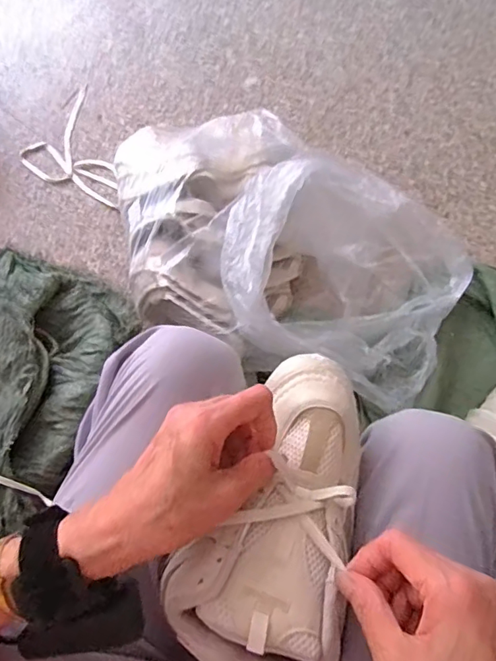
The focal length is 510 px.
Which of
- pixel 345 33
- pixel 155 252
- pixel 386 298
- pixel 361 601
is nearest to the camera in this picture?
pixel 361 601

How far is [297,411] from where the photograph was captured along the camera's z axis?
1.292ft

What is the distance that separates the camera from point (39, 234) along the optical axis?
97.1 cm

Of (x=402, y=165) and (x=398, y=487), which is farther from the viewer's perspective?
(x=402, y=165)

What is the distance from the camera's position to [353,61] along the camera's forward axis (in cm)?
117.3

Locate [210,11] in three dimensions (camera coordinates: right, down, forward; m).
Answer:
(-0.089, -0.766, 1.225)

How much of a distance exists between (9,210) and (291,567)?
0.904 m

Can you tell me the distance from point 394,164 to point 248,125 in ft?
1.112

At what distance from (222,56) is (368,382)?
2.799 ft

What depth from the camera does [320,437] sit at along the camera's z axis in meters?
0.379

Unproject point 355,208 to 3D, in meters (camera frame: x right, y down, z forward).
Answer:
(0.182, -0.207, 0.864)

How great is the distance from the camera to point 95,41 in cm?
116.3

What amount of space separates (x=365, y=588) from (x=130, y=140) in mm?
863

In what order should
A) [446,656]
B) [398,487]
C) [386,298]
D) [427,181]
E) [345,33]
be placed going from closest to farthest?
[446,656]
[398,487]
[386,298]
[427,181]
[345,33]

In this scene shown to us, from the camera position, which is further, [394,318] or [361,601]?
[394,318]

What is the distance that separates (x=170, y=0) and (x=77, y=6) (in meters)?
0.220

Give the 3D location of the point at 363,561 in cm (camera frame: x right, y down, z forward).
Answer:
(7.4, 14.7, 32.6)

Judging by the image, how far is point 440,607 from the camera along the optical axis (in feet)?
0.901

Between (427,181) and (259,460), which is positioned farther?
(427,181)

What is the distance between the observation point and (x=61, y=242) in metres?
0.965

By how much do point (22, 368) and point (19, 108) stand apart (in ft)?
2.110

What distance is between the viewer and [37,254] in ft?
3.117

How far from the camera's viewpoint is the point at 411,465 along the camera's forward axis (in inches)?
15.53
